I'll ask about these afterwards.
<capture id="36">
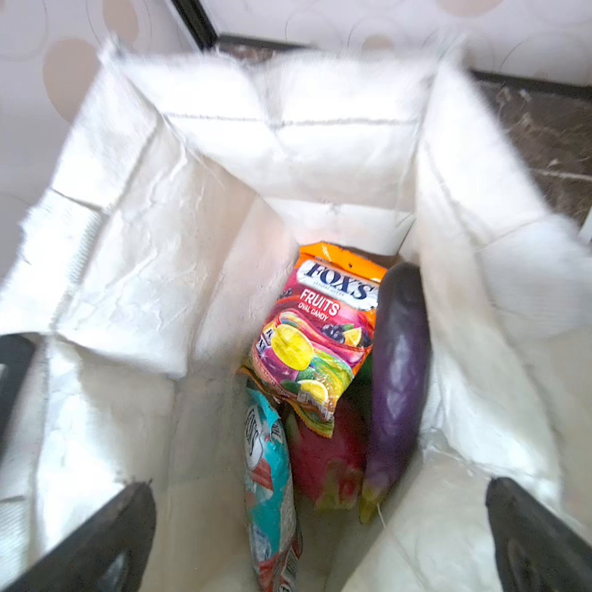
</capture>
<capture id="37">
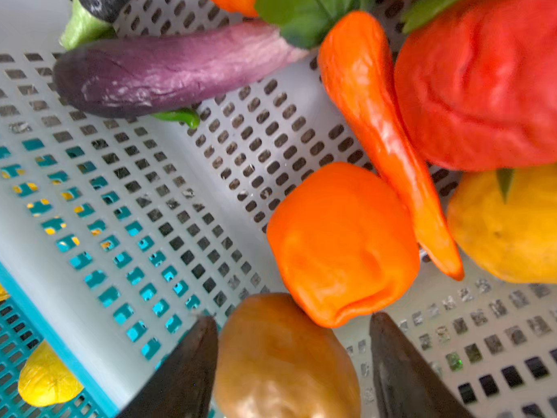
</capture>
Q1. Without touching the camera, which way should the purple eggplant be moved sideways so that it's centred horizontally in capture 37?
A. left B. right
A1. B

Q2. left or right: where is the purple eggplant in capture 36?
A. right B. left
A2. A

